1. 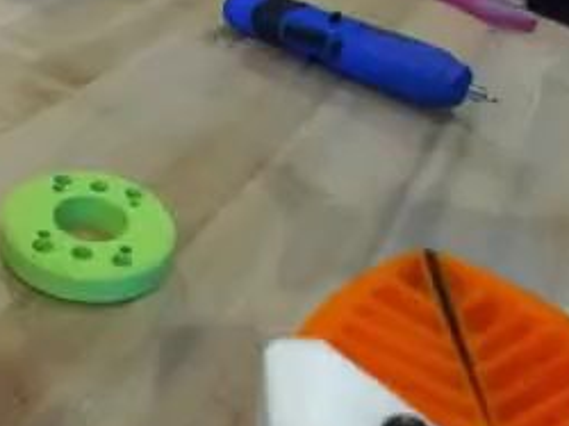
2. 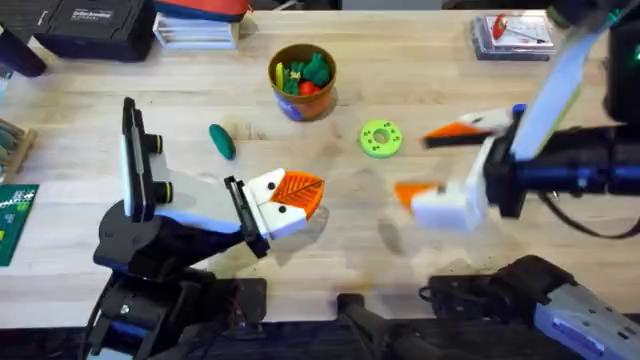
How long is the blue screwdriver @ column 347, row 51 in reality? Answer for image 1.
~20.9 centimetres
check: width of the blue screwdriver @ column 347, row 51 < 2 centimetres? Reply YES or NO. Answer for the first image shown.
NO
